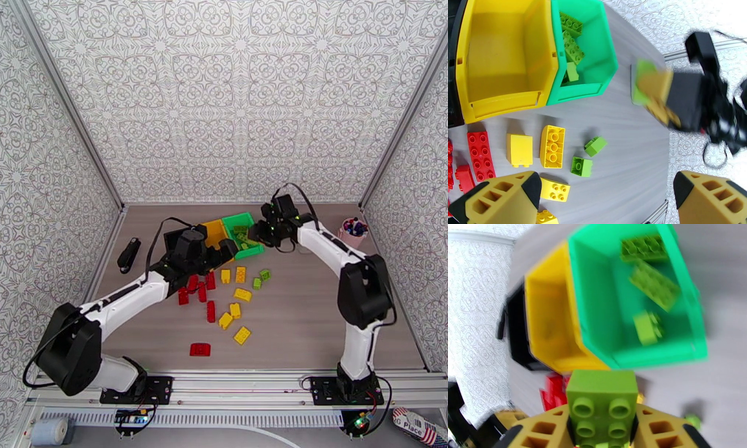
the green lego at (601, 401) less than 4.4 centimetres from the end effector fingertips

yep

